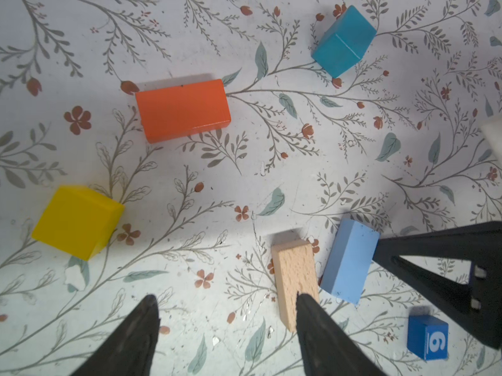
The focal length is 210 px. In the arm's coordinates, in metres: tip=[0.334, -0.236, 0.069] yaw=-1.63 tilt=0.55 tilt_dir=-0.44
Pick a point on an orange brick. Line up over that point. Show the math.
Orange brick: at (182, 109)
Where the gripper would land: (207, 261)
Error right in the image ≈ -0.019 m
Error up in the image ≈ 0.102 m
Image right, in the arm's axes = (cos(yaw), sin(yaw)) = (cos(-1.63), sin(-1.63)) = (-0.059, -0.998)
Image up, in the arm's axes = (-sin(yaw), cos(yaw)) = (0.998, -0.059)
Move = error right * image right + error up * image up = -0.019 * (-0.059, -0.998) + 0.102 * (0.998, -0.059) = (0.103, 0.013) m
Goal = tip + move = (0.334, -0.236) + (0.103, 0.013) = (0.437, -0.223) m
Length of the move = sqrt(0.103^2 + 0.013^2) = 0.104 m
Lined up before the move (within 0.02 m)? 0.104 >= 0.02, so no
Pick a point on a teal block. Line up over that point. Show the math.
Teal block: at (342, 41)
Where the gripper would land: (207, 261)
Error right in the image ≈ 0.099 m
Error up in the image ≈ 0.156 m
Image right, in the arm's axes = (cos(yaw), sin(yaw)) = (cos(-1.63), sin(-1.63)) = (-0.059, -0.998)
Image up, in the arm's axes = (-sin(yaw), cos(yaw)) = (0.998, -0.059)
Move = error right * image right + error up * image up = 0.099 * (-0.059, -0.998) + 0.156 * (0.998, -0.059) = (0.150, -0.108) m
Goal = tip + move = (0.334, -0.236) + (0.150, -0.108) = (0.484, -0.344) m
Length of the move = sqrt(0.150^2 + (-0.108)^2) = 0.185 m
Lined up before the move (within 0.02 m)? 0.185 >= 0.02, so no
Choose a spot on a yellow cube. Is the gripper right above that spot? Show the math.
Yellow cube: at (76, 221)
Where the gripper would land: (207, 261)
Error right in the image ≈ -0.075 m
Error up in the image ≈ 0.034 m
Image right, in the arm's axes = (cos(yaw), sin(yaw)) = (cos(-1.63), sin(-1.63)) = (-0.059, -0.998)
Image up, in the arm's axes = (-sin(yaw), cos(yaw)) = (0.998, -0.059)
Move = error right * image right + error up * image up = -0.075 * (-0.059, -0.998) + 0.034 * (0.998, -0.059) = (0.038, 0.073) m
Goal = tip + move = (0.334, -0.236) + (0.038, 0.073) = (0.372, -0.163) m
Length of the move = sqrt(0.038^2 + 0.073^2) = 0.082 m
Lined up (within 0.02 m)? 0.082 >= 0.02, so no
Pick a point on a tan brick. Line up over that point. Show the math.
Tan brick: at (294, 276)
Where the gripper would land: (207, 261)
Error right in the image ≈ 0.065 m
Error up in the image ≈ -0.011 m
Image right, in the arm's axes = (cos(yaw), sin(yaw)) = (cos(-1.63), sin(-1.63)) = (-0.059, -0.998)
Image up, in the arm's axes = (-sin(yaw), cos(yaw)) = (0.998, -0.059)
Move = error right * image right + error up * image up = 0.065 * (-0.059, -0.998) + (-0.011) * (0.998, -0.059) = (-0.015, -0.064) m
Goal = tip + move = (0.334, -0.236) + (-0.015, -0.064) = (0.319, -0.300) m
Length of the move = sqrt((-0.015)^2 + (-0.064)^2) = 0.066 m
Lined up before the move (within 0.02 m)? 0.066 >= 0.02, so no
